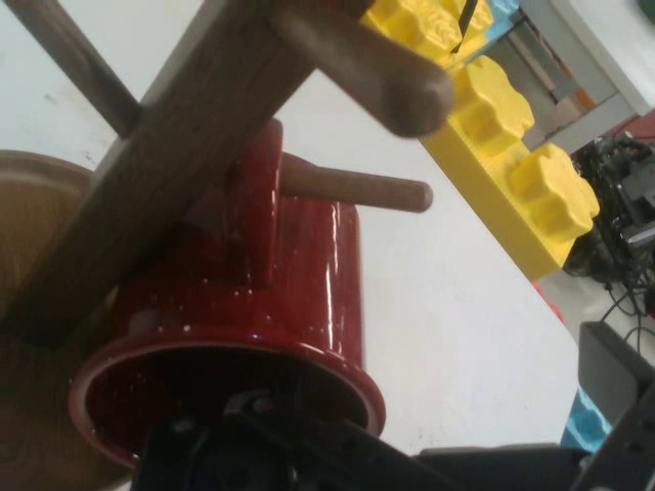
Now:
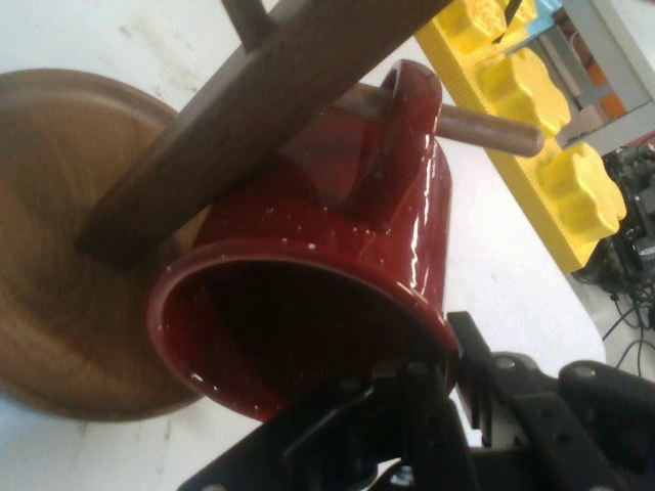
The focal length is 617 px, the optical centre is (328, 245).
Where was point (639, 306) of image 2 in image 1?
[634, 293]
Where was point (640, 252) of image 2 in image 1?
[628, 239]
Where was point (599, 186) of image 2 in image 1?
[568, 185]
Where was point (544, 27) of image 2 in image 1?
[504, 29]
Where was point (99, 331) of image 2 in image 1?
[30, 415]
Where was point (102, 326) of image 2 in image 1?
[33, 409]
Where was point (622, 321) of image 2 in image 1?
[616, 310]
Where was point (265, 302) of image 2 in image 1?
[194, 369]
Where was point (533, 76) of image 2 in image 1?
[492, 83]
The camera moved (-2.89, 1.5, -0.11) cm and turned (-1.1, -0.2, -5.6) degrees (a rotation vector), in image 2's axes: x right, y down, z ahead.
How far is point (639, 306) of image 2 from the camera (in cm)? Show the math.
Same point in image 1: (634, 293)
Lens distortion: small
Without the rotation = (634, 293) rotated by (1.1, 0.2, 5.6) degrees = (631, 311)
Shift in x = 631 - 639 = -8 px, too small to triangulate
Depth by eye ≈ 196.1 cm
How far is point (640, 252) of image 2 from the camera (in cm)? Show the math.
Same point in image 1: (628, 239)
Lens distortion: small
Without the rotation = (628, 239) rotated by (1.1, 0.2, 5.6) degrees = (630, 257)
Shift in x = 630 - 640 = -10 px
Pixels from centre = 630 - 328 = 302 px
Depth = (focal length × move right - pixels from centre × move ahead) / shift = (617 × (-2.89) - 302 × (-0.11)) / (-10) = (-1783.13 - (-33.22)) / (-10) = -1749.91 / (-10) = 175.0 cm
